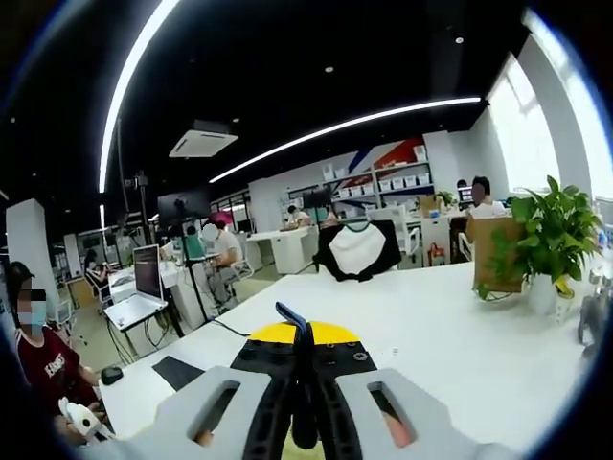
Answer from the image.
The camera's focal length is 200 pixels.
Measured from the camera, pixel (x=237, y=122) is 2.74 meters away.
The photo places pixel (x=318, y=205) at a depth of 3.90 meters.
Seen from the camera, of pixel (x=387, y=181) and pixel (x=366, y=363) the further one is pixel (x=387, y=181).
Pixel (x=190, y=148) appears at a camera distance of 2.74 meters.
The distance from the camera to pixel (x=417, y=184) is 4.10 meters.
